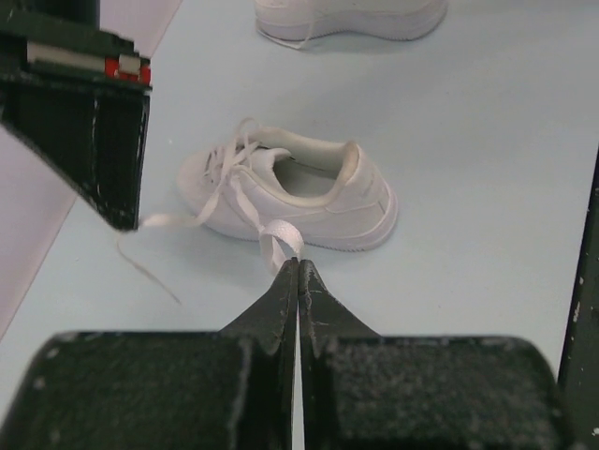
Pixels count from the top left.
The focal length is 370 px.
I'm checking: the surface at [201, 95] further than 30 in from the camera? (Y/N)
N.

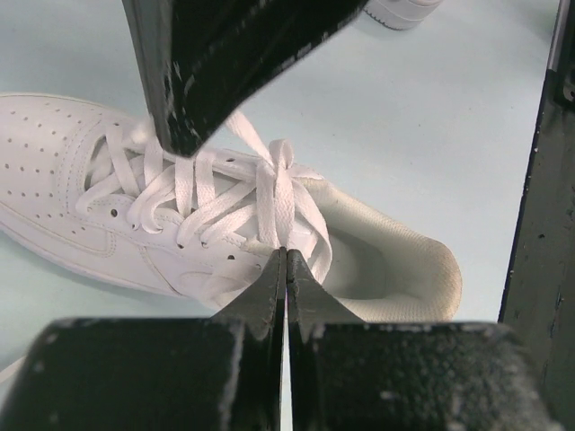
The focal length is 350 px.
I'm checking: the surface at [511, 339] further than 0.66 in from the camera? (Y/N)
Y.

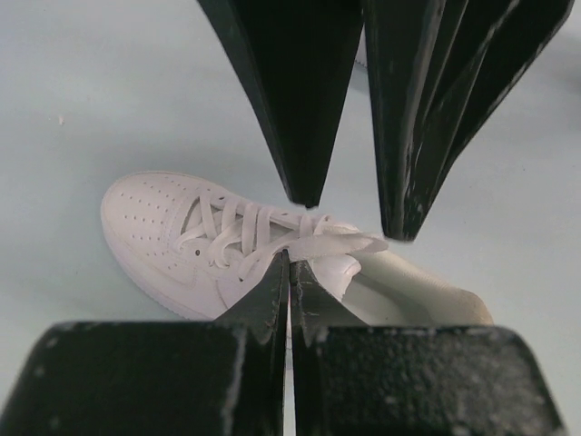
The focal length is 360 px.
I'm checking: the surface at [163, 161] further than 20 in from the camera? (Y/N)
N.

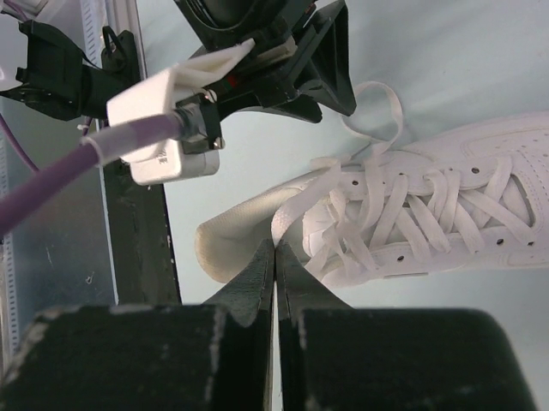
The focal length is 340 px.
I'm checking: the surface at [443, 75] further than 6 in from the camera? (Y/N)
Y.

